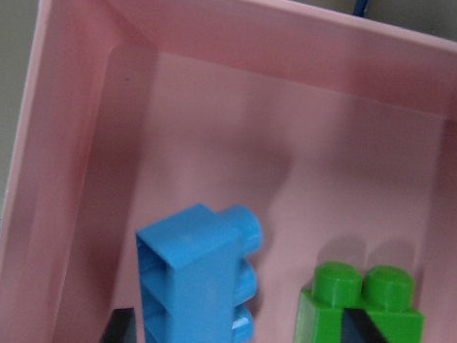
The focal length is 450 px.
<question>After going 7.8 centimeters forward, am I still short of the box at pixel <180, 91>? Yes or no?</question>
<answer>yes</answer>
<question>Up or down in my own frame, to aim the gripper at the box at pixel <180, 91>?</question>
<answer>up</answer>
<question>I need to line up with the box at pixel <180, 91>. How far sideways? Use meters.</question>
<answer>0.029 meters left</answer>
